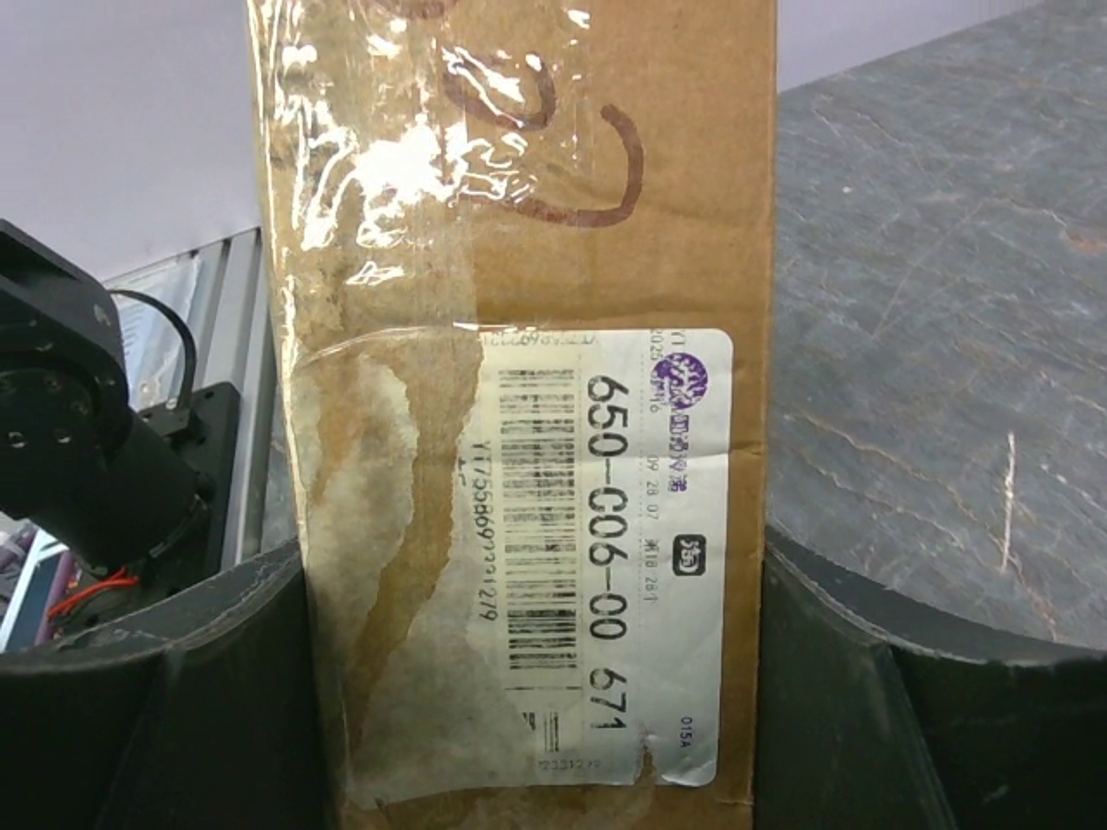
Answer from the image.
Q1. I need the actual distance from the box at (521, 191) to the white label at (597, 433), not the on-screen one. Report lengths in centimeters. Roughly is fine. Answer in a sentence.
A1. Measured point to point, the box at (521, 191) and the white label at (597, 433) are 3 centimeters apart.

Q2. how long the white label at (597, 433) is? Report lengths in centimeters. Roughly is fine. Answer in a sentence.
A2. Measured along its longest side, the white label at (597, 433) is about 7 centimeters.

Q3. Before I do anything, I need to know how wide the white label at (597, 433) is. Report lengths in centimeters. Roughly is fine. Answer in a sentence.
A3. Side to side, the width of the white label at (597, 433) is about 4 centimeters.

